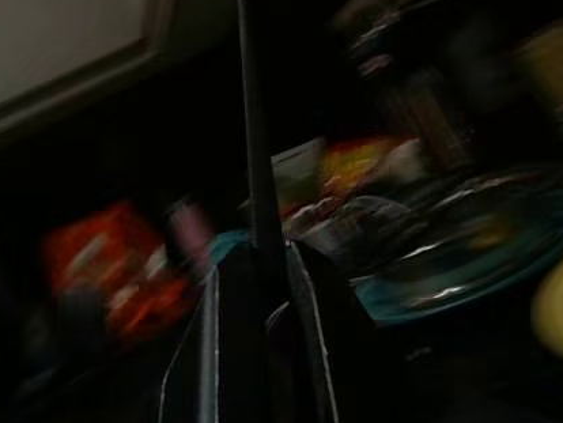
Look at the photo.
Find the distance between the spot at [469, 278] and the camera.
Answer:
419 mm
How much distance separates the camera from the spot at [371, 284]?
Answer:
466 mm
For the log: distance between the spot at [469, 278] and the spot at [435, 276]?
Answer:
26 mm
